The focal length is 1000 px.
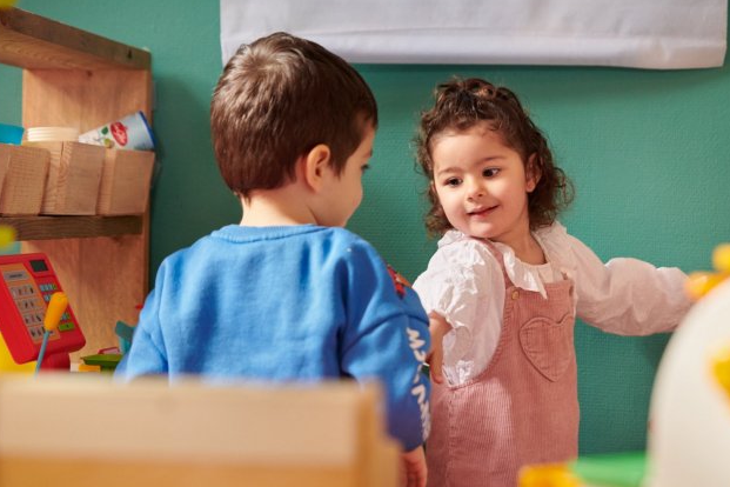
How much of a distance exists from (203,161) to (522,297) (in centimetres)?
71

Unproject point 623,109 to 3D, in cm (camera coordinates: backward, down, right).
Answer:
(-186, -25, 48)

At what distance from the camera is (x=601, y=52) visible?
1.82 metres

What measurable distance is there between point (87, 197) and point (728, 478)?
4.38 ft

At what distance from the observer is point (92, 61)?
74.5 inches

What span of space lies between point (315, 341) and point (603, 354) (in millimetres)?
883

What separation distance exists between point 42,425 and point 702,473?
45 cm

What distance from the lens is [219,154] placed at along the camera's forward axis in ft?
4.49

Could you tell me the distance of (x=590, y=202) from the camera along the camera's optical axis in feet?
6.20

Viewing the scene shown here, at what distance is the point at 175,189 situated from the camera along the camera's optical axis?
203 cm

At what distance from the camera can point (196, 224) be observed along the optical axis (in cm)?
203

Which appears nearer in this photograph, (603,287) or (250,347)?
(250,347)

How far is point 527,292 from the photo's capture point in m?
1.73

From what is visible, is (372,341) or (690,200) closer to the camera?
(372,341)

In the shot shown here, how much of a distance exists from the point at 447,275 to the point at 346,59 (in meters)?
0.50

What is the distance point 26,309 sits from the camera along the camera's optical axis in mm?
1670

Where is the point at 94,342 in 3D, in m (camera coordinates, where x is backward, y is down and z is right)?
(-2.02, 0.20, -0.54)

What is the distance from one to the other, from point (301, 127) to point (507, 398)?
0.64 meters

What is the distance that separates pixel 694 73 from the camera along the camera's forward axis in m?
1.84

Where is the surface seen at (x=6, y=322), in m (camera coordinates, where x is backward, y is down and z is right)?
(-1.63, 0.13, -0.58)

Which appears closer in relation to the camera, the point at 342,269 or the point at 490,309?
the point at 342,269

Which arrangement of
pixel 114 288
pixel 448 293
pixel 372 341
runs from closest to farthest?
pixel 372 341, pixel 448 293, pixel 114 288

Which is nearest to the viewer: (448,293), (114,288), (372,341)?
(372,341)
